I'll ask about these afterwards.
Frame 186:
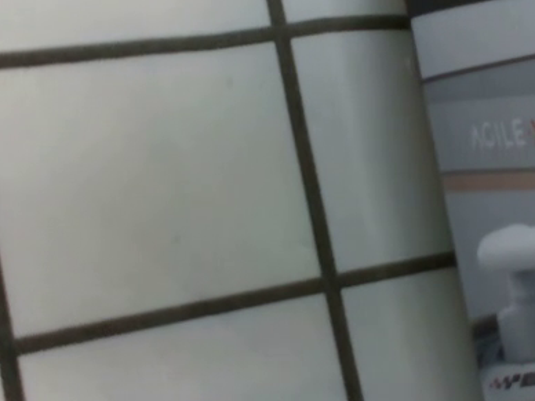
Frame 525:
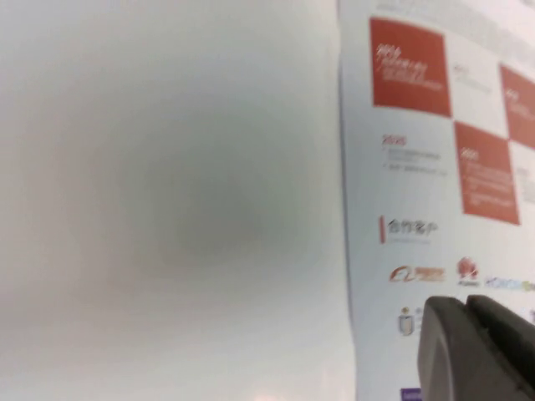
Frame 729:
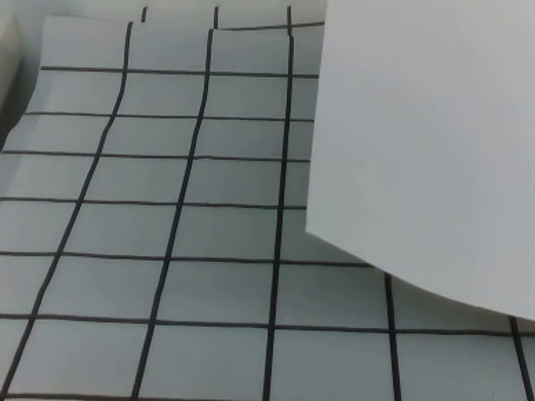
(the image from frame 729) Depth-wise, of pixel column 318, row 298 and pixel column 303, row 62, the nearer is pixel column 318, row 298.
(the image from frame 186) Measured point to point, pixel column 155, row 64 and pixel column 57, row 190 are 31 mm apart.
